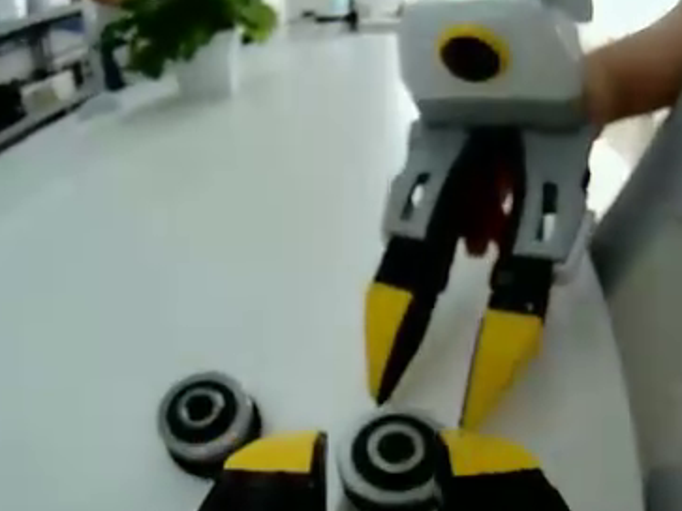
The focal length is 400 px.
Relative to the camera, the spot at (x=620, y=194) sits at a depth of 23.0 cm.
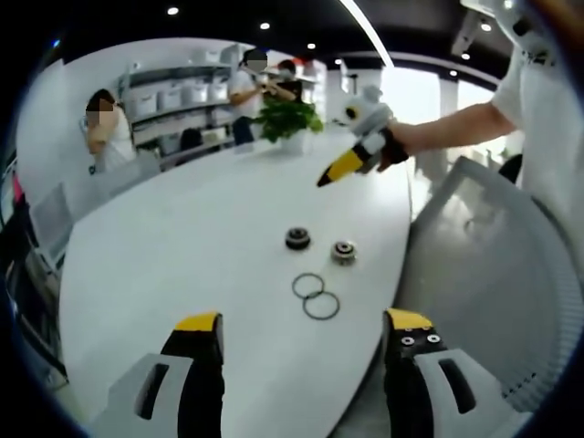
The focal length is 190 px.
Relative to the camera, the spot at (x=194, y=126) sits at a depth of 232.3 cm.
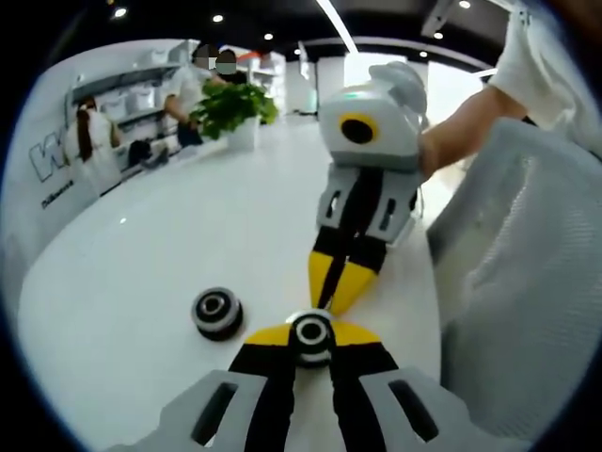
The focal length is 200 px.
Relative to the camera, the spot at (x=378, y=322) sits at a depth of 14.0 cm.
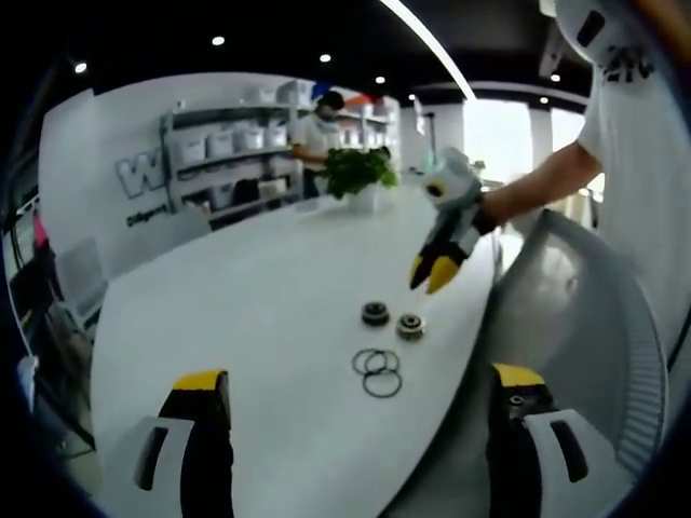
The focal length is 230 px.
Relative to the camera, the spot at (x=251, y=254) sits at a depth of 67.1 cm.
